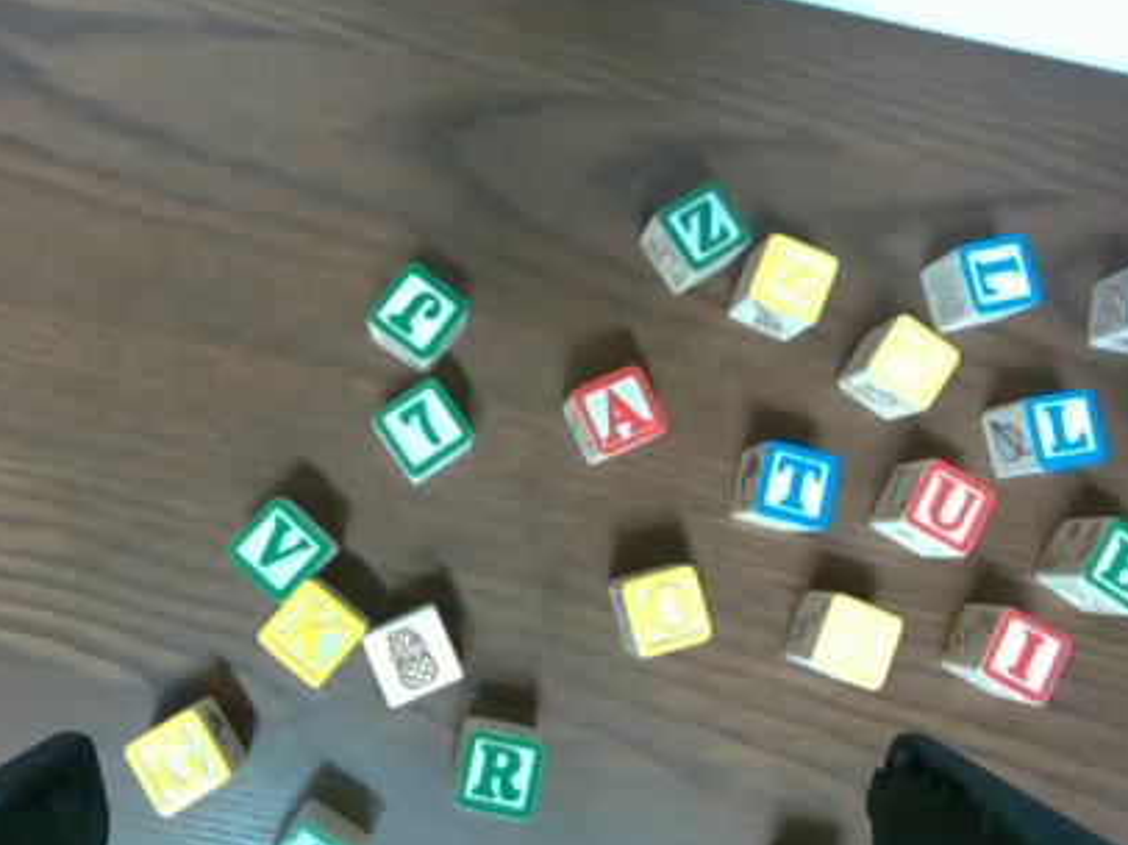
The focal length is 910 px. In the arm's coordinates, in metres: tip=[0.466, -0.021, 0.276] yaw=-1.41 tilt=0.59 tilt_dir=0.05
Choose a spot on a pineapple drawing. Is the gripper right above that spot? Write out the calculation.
Pineapple drawing: at (415, 665)
Where the gripper would land: (426, 644)
Error right in the image ≈ -0.004 m
Error up in the image ≈ -0.008 m
Image right, in the arm's axes = (cos(yaw), sin(yaw)) = (cos(-1.41), sin(-1.41)) = (0.160, -0.987)
Image up, in the arm's axes = (-sin(yaw), cos(yaw)) = (0.987, 0.160)
Move = error right × image right + error up × image up = -0.004 × (0.160, -0.987) + (-0.008) × (0.987, 0.160) = (-0.009, 0.003) m
Goal = tip + move = (0.466, -0.021) + (-0.009, 0.003) = (0.457, -0.018) m
Distance to move = √((-0.009)² + 0.003²) = 0.009 m
Lined up (within 0.02 m)? 0.009 < 0.02, so yes
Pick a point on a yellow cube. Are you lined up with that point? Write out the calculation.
Yellow cube: at (312, 635)
Where the gripper would land: (426, 644)
Error right in the image ≈ -0.043 m
Error up in the image ≈ 0.003 m
Image right, in the arm's axes = (cos(yaw), sin(yaw)) = (cos(-1.41), sin(-1.41)) = (0.160, -0.987)
Image up, in the arm's axes = (-sin(yaw), cos(yaw)) = (0.987, 0.160)
Move = error right × image right + error up × image up = -0.043 × (0.160, -0.987) + 0.003 × (0.987, 0.160) = (-0.004, 0.043) m
Goal = tip + move = (0.466, -0.021) + (-0.004, 0.043) = (0.462, 0.022) m
Distance to move = √((-0.004)² + 0.043²) = 0.043 m
Lined up (within 0.02 m)? 0.043 ≥ 0.02, so no
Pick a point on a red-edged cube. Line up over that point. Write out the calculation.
Red-edged cube: at (615, 409)
Where the gripper would land: (426, 644)
Error right in the image ≈ 0.073 m
Error up in the image ≈ 0.092 m
Image right, in the arm's axes = (cos(yaw), sin(yaw)) = (cos(-1.41), sin(-1.41)) = (0.160, -0.987)
Image up, in the arm's axes = (-sin(yaw), cos(yaw)) = (0.987, 0.160)
Move = error right × image right + error up × image up = 0.073 × (0.160, -0.987) + 0.092 × (0.987, 0.160) = (0.102, -0.057) m
Goal = tip + move = (0.466, -0.021) + (0.102, -0.057) = (0.568, -0.078) m
Distance to move = √(0.102² + (-0.057)²) = 0.117 m
Already lined up (within 0.02 m)? 0.117 ≥ 0.02, so no
